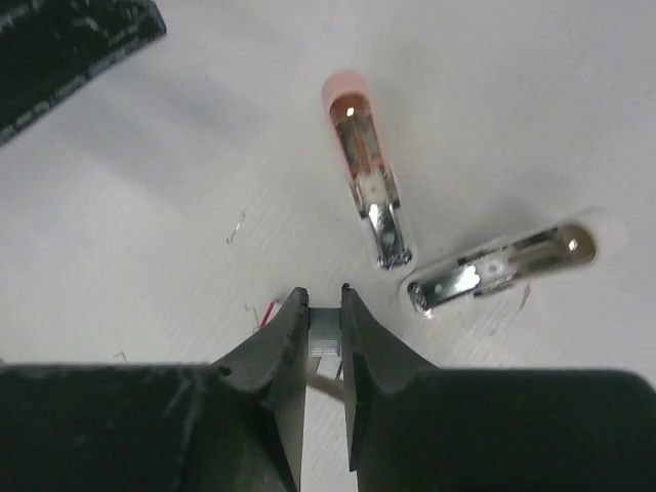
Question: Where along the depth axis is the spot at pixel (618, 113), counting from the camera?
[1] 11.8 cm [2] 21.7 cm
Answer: [2]

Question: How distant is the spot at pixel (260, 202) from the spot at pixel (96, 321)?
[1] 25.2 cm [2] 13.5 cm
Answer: [2]

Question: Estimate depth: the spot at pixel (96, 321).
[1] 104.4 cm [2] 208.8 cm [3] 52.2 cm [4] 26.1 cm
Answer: [4]

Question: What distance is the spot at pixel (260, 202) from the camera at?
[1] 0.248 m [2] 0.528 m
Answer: [1]

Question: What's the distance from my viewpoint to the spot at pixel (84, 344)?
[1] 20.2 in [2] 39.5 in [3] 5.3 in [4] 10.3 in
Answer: [4]

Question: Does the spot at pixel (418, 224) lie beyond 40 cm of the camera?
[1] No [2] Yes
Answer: [1]

